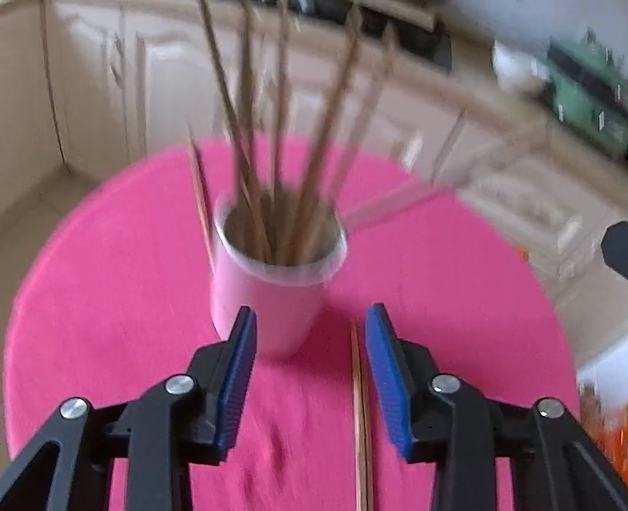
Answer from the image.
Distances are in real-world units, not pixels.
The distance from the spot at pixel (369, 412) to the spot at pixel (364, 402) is 0.009 meters.
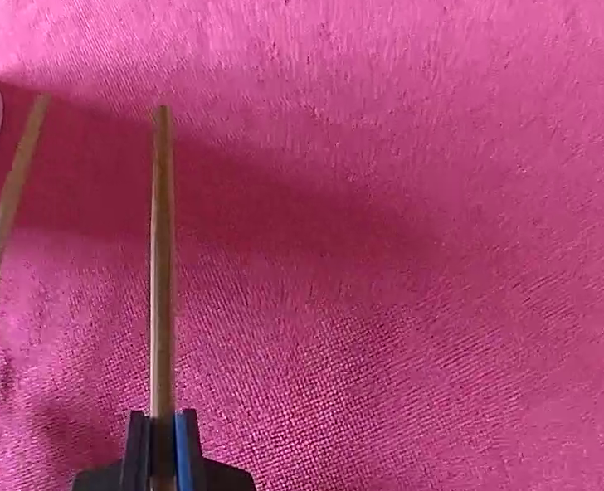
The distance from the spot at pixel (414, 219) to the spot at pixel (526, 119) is 0.056 meters.
